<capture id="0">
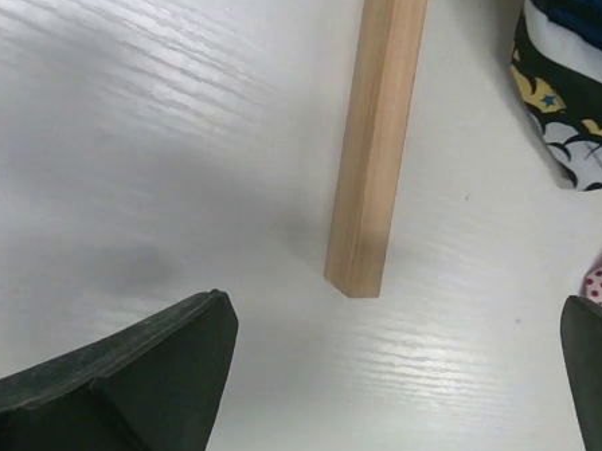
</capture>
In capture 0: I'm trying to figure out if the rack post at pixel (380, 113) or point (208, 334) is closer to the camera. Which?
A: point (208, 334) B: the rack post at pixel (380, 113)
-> A
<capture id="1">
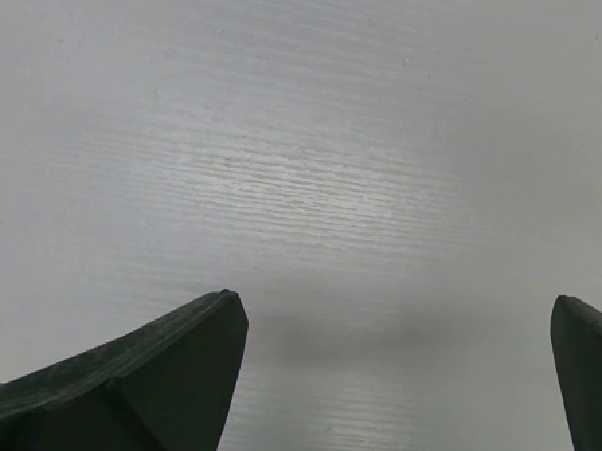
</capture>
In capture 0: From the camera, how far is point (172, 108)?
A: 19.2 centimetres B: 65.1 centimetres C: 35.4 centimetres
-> A
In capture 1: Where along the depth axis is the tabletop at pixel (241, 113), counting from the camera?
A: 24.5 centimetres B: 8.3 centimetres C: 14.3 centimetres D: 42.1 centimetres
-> A
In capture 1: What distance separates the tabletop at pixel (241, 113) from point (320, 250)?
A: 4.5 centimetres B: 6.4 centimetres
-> B
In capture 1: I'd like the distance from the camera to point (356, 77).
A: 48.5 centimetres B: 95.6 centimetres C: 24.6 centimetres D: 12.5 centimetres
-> C
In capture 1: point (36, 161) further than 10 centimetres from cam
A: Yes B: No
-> A
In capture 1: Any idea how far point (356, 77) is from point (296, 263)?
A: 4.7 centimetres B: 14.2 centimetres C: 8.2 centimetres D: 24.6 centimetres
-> C
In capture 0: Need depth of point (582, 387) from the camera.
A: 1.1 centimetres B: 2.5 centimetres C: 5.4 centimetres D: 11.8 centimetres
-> D
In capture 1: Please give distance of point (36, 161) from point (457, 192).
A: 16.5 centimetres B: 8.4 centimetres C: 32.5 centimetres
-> A
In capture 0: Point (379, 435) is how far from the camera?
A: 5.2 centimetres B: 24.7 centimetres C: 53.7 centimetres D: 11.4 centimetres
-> B
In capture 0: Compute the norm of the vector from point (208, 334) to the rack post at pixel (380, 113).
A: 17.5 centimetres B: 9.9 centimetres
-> B
